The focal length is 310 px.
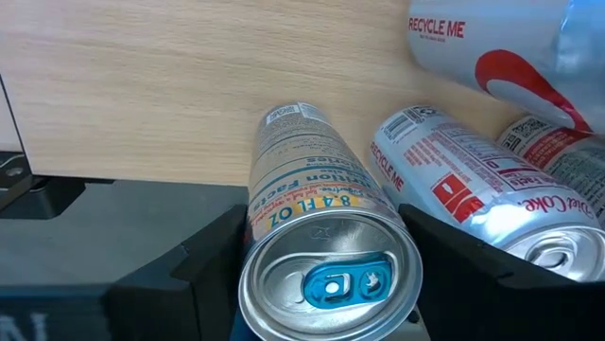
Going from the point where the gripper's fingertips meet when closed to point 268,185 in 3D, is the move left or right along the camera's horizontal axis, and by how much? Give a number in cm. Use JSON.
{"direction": "left", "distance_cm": 2.0}

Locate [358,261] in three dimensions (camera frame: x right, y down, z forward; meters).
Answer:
(0.016, 0.025, 0.084)

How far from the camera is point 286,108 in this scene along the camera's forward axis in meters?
0.186

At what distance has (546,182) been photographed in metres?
0.124

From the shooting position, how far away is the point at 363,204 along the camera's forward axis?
3.25 inches

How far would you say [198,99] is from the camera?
195 mm

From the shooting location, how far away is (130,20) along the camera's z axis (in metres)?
0.170

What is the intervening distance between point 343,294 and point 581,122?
9.5cm

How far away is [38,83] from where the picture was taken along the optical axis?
0.597 feet

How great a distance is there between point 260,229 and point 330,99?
0.463ft

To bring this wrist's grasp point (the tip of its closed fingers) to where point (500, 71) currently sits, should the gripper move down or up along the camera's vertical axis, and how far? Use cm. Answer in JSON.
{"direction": "up", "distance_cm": 5.5}

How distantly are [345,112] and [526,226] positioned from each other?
0.409 ft

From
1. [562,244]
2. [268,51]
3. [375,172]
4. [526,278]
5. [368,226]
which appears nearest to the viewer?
[526,278]

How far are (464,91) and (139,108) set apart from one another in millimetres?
215

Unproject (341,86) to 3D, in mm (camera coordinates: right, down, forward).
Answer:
(27, -55, 201)

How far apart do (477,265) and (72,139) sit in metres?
0.233

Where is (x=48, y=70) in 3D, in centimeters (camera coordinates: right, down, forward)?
(-14.7, -5.9, 17.9)

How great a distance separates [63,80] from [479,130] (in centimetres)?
27.8

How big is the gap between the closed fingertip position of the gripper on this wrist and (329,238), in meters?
0.028

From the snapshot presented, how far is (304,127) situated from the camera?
0.141 m

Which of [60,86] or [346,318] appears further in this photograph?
[60,86]

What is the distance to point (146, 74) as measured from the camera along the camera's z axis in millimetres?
185

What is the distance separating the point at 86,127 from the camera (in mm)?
196

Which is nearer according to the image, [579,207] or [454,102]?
[579,207]

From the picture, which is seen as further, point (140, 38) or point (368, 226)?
point (140, 38)

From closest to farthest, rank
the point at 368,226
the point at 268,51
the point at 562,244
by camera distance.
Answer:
the point at 368,226
the point at 562,244
the point at 268,51

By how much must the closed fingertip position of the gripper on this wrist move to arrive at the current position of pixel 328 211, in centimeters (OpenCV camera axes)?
(-0.3, -0.8, -3.2)
